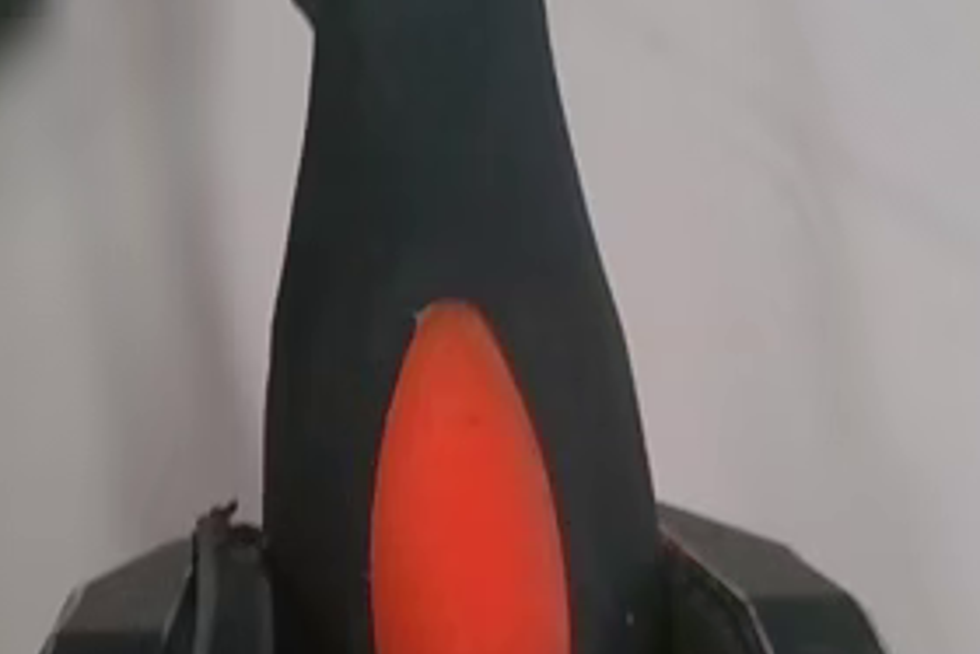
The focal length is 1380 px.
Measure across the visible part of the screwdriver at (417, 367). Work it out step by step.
Real size ≈ 2.2 cm
Endpoints: (271, 375), (624, 357)
Apparent size = √((624 − 271)² + (375 − 357)²) = 353 px
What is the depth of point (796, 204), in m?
0.21
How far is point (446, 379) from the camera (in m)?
0.08
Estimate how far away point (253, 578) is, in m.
0.08
